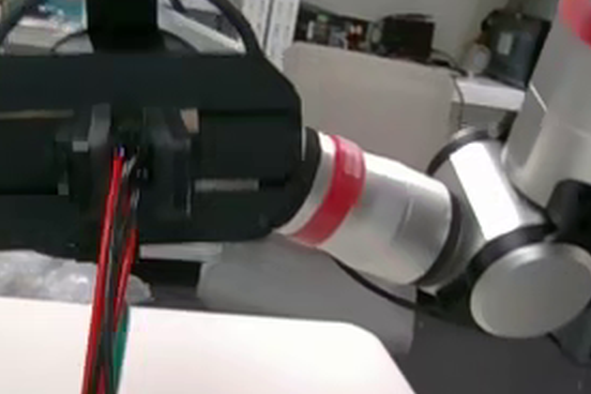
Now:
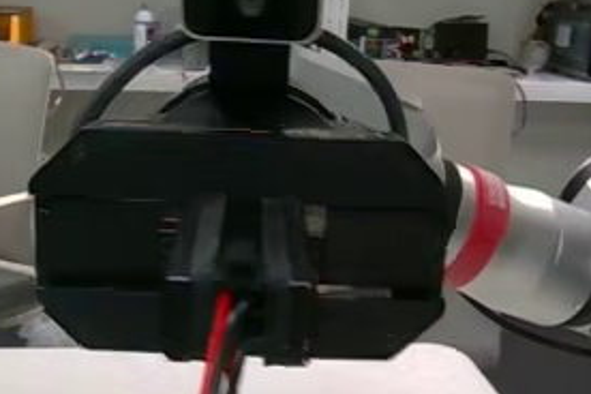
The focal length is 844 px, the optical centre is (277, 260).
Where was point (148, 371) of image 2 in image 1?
[68, 326]
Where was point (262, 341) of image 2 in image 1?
moved
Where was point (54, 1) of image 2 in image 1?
out of view
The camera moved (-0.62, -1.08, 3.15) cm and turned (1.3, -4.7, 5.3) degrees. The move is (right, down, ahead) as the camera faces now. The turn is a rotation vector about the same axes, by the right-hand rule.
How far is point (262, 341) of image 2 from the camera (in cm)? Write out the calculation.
Same point in image 1: it moved, so can't triangulate
Estimated depth ≈ 17.2 cm
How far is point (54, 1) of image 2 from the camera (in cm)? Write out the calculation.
Same point in image 1: out of view, so can't triangulate
Estimated depth ≈ 275.1 cm
